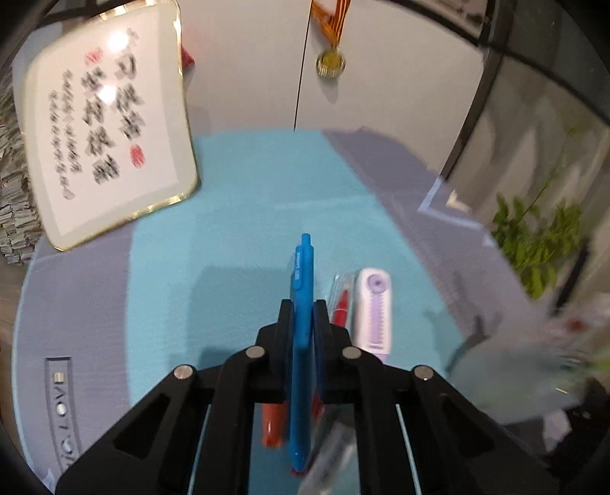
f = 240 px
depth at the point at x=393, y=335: 15.2 cm
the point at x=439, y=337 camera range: 15.3 cm
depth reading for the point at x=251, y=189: 23.1 cm
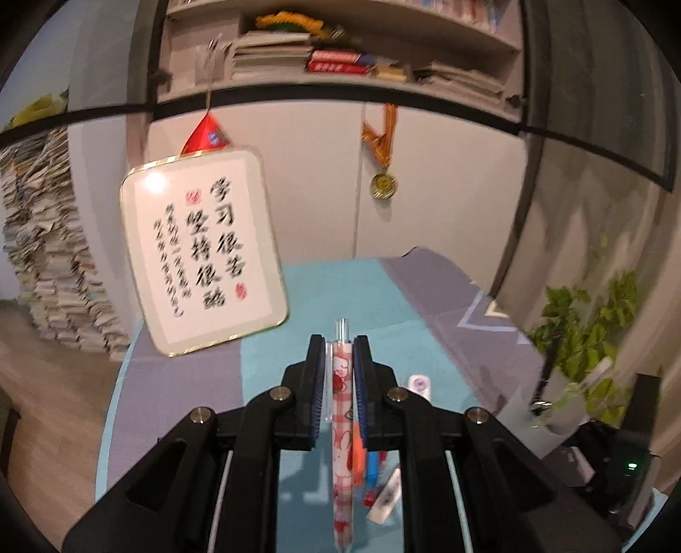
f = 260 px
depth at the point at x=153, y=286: 25.6 cm
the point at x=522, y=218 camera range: 73.1 cm
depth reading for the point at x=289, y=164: 53.9 cm
